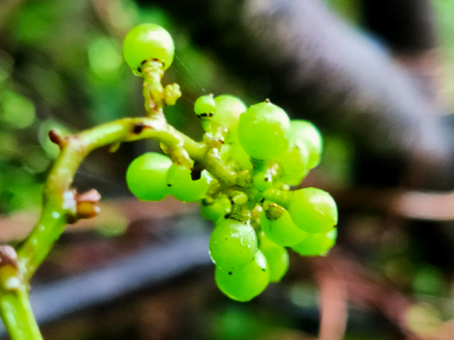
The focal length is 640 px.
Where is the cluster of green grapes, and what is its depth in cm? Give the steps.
Pixel: (259, 174)
Opposite edges: (138, 27), (286, 269)
Span in pixels = √((286 - 138)² + (269 - 27)²) = 284 px
True span ≈ 4.8 cm
Depth = focal length × true span / span in pixels = 640 × 4.8 / 284 = 10.8 cm
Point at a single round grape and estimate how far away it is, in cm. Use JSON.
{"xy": [264, 131], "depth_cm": 10.0}
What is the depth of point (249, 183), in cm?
10.6
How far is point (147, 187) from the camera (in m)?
0.116
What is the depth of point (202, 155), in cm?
10.7
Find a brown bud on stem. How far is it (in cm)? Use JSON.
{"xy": [2, 256], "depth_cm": 10.0}
